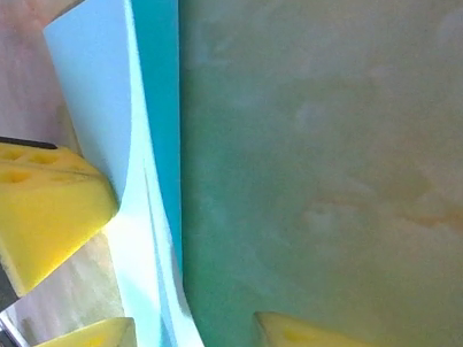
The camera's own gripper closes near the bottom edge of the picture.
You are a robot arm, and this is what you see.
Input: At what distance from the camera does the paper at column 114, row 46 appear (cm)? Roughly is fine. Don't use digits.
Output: twelve centimetres
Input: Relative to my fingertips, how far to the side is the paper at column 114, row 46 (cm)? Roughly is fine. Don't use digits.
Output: two centimetres to the left
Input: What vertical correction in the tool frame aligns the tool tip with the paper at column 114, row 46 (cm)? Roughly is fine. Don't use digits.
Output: five centimetres up
